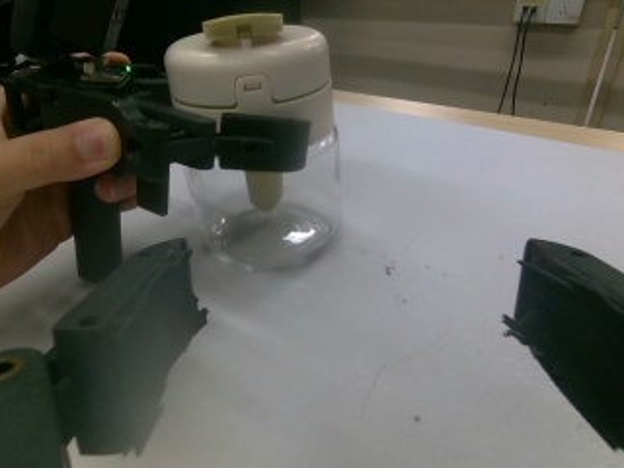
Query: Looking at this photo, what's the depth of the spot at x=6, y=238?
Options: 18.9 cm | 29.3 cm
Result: 18.9 cm
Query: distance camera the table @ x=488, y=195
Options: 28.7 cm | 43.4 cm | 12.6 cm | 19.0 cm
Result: 28.7 cm
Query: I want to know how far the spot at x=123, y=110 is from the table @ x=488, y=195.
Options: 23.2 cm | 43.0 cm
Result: 23.2 cm
